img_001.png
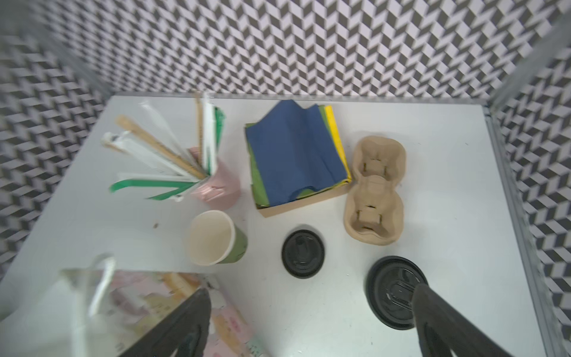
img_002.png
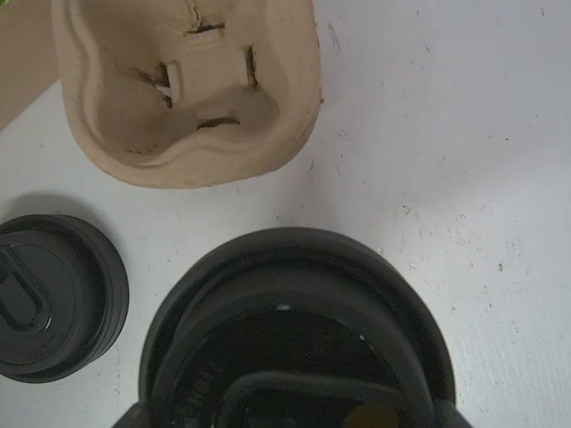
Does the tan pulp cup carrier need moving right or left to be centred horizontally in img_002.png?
Right
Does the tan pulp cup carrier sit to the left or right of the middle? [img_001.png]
Right
